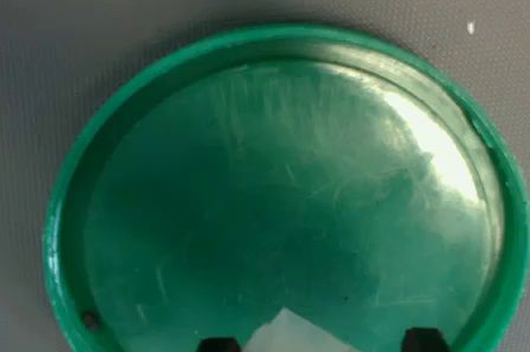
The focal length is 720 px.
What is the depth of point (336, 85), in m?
0.128
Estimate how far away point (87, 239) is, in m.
0.137
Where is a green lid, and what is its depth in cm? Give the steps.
Location: (301, 168)
Opposite edges: (44, 247), (520, 178)
Size in pixels = √((520 − 44)² + (247 − 178)²) = 481 px
Real size ≈ 8.9 cm
Depth = focal length × real size / size in pixels = 720 × 8.9 / 481 = 13.3 cm
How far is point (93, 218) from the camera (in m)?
0.136
